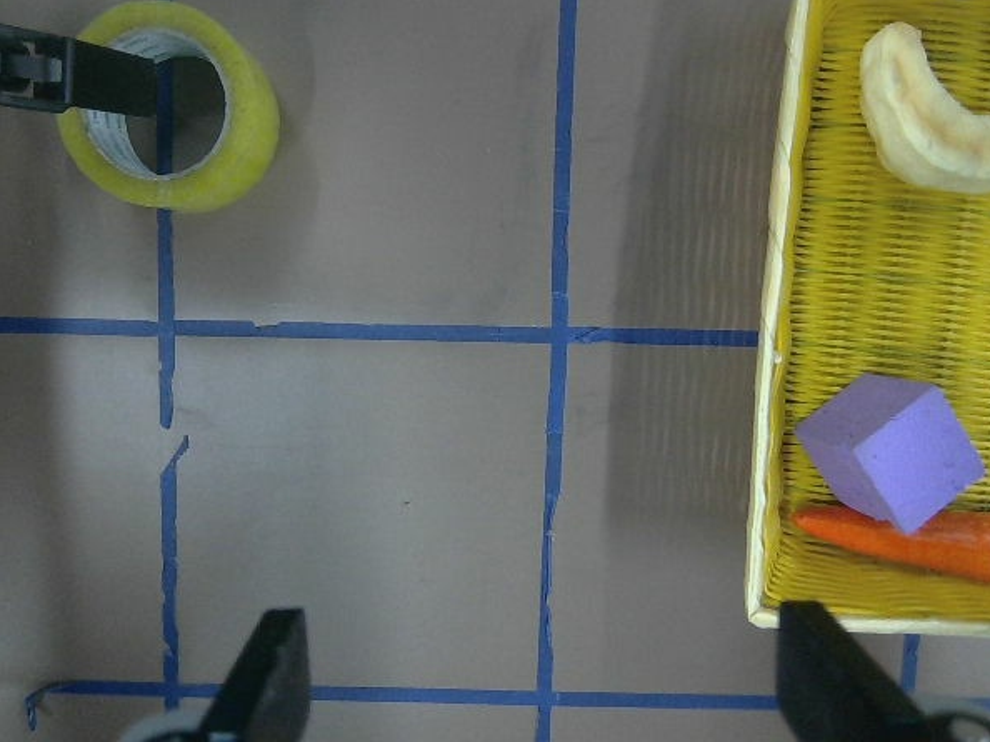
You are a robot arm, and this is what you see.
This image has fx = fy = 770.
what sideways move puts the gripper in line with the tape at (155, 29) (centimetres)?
19.0 centimetres to the left
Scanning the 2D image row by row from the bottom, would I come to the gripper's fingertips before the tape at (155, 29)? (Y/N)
Y
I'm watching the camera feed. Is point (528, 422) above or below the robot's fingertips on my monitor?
above
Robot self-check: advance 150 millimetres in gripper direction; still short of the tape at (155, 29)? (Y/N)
Y
